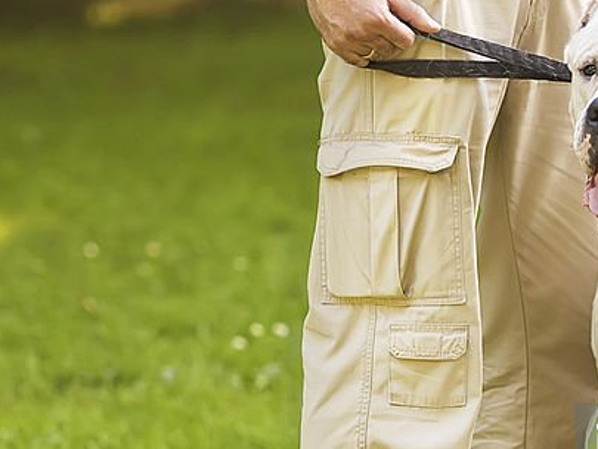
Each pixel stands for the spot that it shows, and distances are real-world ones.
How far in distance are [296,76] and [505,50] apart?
942 cm

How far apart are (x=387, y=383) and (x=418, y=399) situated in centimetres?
7

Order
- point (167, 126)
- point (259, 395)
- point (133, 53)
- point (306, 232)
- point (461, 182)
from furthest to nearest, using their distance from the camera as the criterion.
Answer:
1. point (133, 53)
2. point (167, 126)
3. point (306, 232)
4. point (259, 395)
5. point (461, 182)

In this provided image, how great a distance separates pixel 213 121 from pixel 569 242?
7.28m

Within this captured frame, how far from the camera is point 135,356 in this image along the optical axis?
6.28 meters

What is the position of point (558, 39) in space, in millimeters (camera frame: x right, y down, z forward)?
(561, -401, 3571)

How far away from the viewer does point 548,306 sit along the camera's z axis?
3.70m

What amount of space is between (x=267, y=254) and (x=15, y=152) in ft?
9.82

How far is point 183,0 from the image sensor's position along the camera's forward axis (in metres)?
17.2

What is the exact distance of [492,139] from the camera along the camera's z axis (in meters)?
3.62

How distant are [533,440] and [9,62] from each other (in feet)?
34.0

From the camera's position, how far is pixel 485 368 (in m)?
3.75

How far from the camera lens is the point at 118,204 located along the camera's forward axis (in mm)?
8723

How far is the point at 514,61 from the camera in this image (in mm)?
3283

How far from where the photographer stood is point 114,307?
693 cm

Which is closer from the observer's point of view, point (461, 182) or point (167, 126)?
point (461, 182)

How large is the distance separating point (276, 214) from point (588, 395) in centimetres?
468

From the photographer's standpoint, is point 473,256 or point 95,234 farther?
point 95,234

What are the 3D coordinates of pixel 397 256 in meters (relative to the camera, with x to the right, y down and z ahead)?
(0.19, 0.06, 3.21)

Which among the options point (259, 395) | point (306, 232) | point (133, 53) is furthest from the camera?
point (133, 53)

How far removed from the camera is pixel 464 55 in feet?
10.8

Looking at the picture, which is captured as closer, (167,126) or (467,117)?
(467,117)

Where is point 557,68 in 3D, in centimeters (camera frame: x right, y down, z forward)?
(52, -31, 332)
